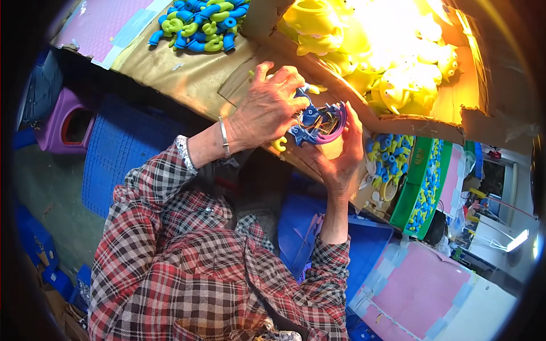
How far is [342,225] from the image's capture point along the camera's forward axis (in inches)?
13.24

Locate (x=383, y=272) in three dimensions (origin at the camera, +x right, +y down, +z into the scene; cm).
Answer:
(58.3, 53.3, 73.4)

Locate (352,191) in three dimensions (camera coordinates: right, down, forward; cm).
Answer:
(20.3, 4.1, 45.3)

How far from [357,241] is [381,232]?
0.135 meters

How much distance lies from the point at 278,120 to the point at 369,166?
0.348 metres

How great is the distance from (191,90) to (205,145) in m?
0.129

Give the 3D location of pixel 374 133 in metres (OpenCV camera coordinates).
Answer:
(0.282, -0.126, 0.448)

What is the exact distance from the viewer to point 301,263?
20.53 inches

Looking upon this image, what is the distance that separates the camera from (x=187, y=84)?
9.91 inches

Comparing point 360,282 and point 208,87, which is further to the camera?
point 360,282

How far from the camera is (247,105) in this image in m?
0.227

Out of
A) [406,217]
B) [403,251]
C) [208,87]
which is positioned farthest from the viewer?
[403,251]

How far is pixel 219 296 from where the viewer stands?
0.156 metres

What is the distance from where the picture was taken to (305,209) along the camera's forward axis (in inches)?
25.59

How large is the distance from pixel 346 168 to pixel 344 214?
0.111 meters

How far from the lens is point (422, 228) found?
0.630 metres

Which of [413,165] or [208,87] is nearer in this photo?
[208,87]

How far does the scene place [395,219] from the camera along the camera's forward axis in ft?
1.726

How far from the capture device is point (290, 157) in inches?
14.27

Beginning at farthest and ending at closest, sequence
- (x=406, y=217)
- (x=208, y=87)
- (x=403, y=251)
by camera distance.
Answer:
(x=403, y=251) → (x=406, y=217) → (x=208, y=87)

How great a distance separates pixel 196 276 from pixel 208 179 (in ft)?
1.200

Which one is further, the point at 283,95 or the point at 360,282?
the point at 360,282

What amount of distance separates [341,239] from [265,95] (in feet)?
1.037
